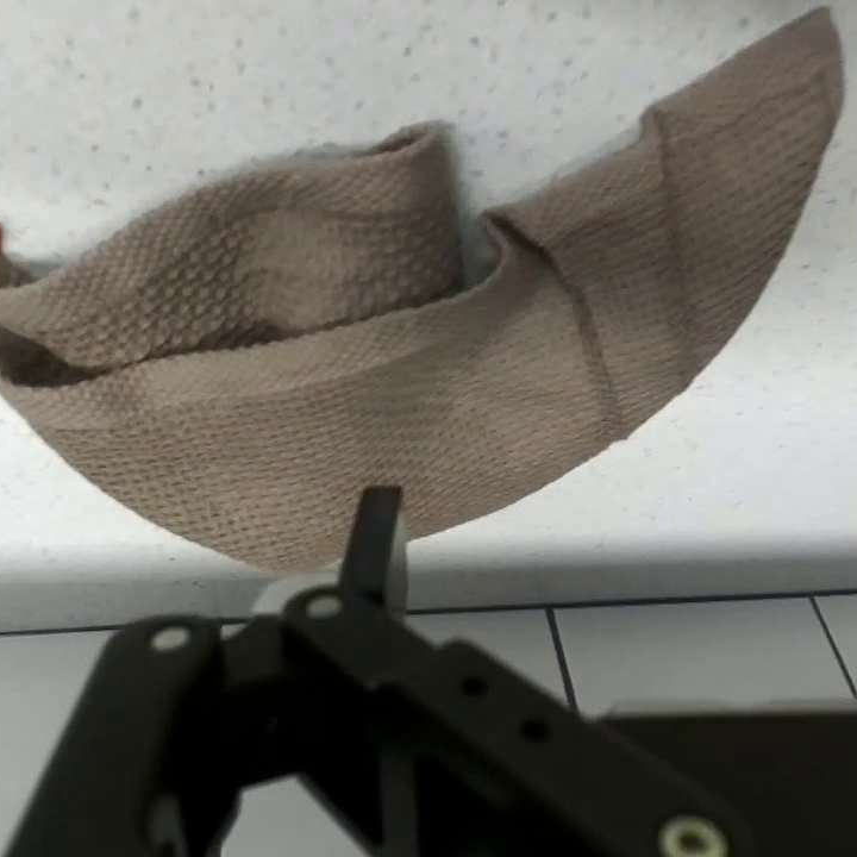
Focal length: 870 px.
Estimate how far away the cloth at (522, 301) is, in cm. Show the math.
Real size ≈ 27.7 cm
Opposite edges: (36, 431), (796, 228)
Apparent size = √((796 - 36)² + (431 - 228)²) = 787 px
Depth = focal length × real size / apparent size = 870 × 27.7 / 787 = 30.6 cm
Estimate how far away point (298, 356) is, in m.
0.30
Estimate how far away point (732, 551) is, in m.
0.50
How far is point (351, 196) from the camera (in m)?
0.27
